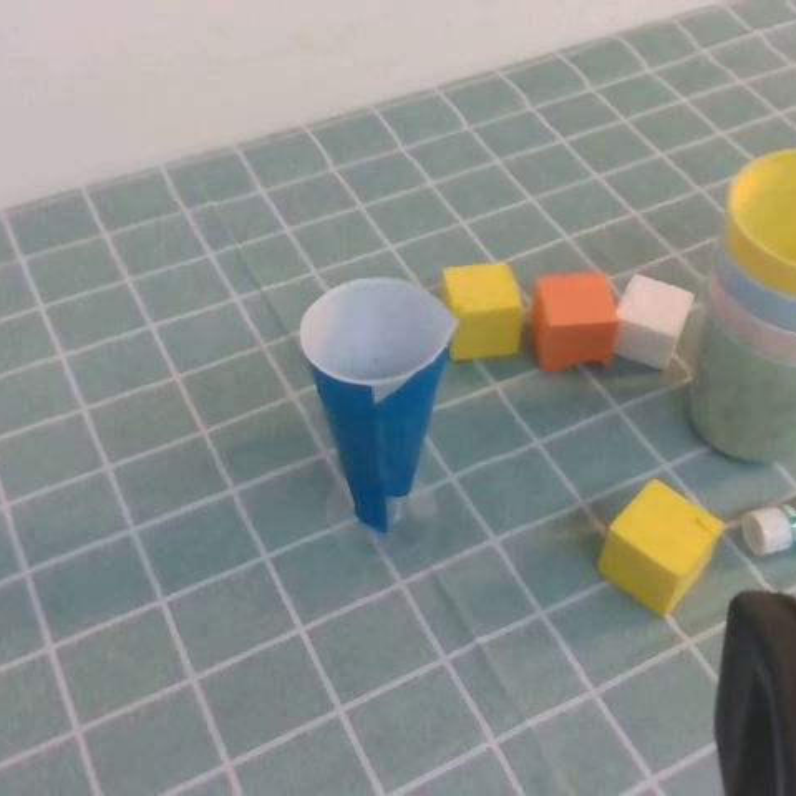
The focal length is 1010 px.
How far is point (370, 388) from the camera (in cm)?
35.5
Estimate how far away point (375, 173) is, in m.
0.622
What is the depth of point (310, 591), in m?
0.438
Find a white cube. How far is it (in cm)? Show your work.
Pixel: (654, 307)
Endpoints: (635, 361), (662, 283)
Apparent size = √((662 - 635)² + (361 - 283)²) = 83 px
True size ≈ 4.2 cm
Distance = focal length × true size / apparent size = 1010 × 4.2 / 83 = 51.1 cm
